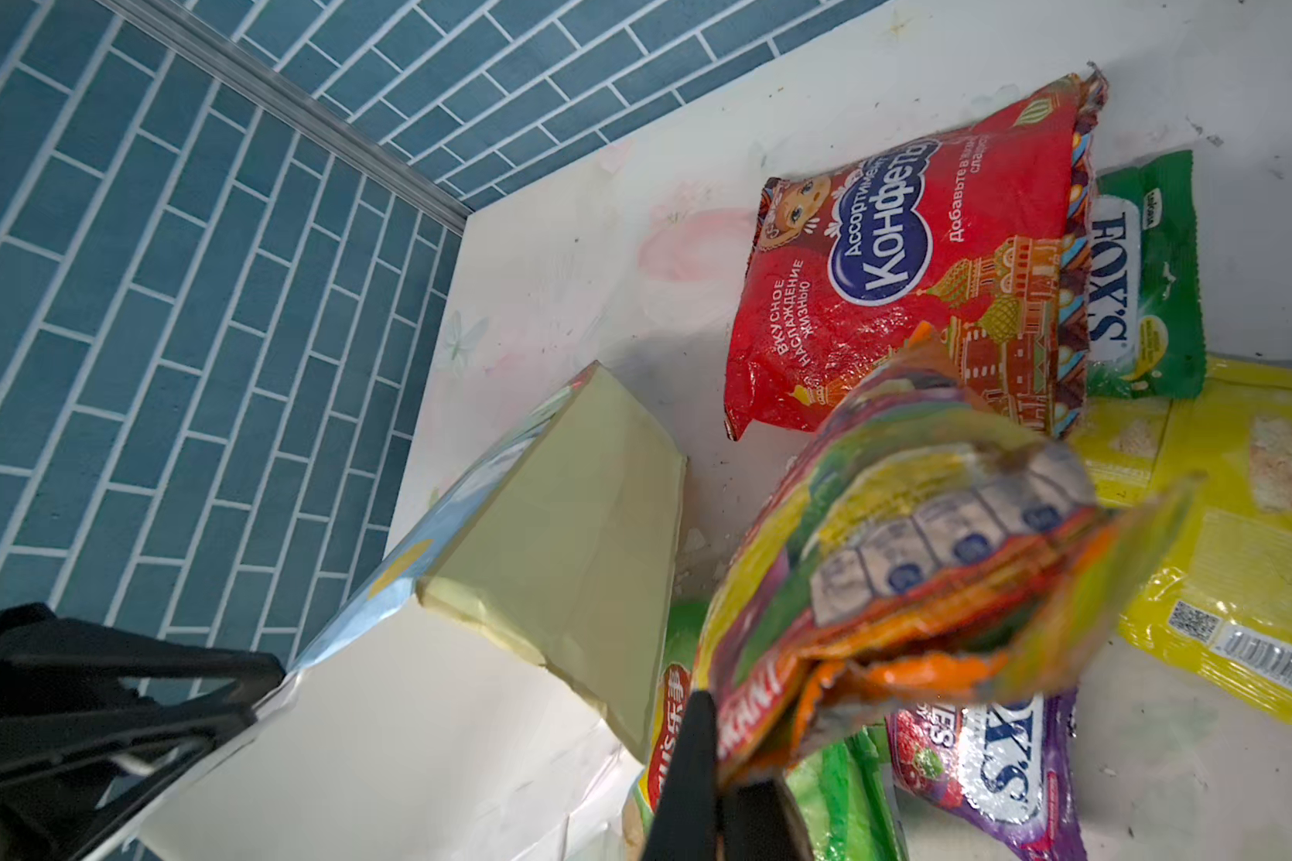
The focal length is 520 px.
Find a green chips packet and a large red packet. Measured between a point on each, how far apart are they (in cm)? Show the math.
Green chips packet: pixel (1144, 227), depth ≈ 28.7 cm
Large red packet: pixel (938, 234), depth ≈ 29.9 cm
Difference across the image ≈ 10.8 cm
Depth difference = 29.9 − 28.7 = 1.2 cm
Straight-line distance = √(difference across the image² + depth difference²) = √(10.8² + 1.2²) = 10.9 cm
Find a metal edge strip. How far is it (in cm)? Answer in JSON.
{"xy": [268, 85], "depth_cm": 63.7}
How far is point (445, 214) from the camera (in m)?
0.828
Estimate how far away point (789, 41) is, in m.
0.550
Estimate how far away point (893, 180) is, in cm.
32.7
